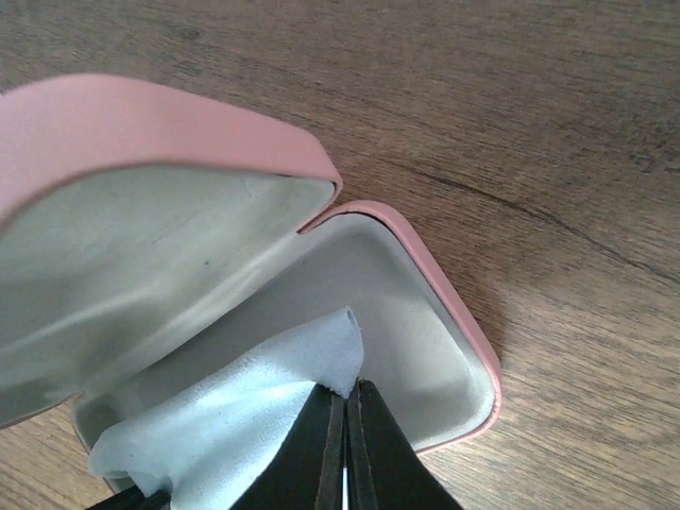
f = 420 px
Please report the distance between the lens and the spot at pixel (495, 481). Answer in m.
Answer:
About 0.125 m
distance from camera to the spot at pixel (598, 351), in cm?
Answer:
About 10.5 cm
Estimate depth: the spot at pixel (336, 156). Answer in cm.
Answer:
About 11.6 cm
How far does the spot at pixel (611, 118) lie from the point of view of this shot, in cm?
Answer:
About 9.2 cm
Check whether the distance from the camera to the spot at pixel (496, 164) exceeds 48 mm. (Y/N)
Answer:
Y
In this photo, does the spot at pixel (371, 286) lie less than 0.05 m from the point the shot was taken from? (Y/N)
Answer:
N
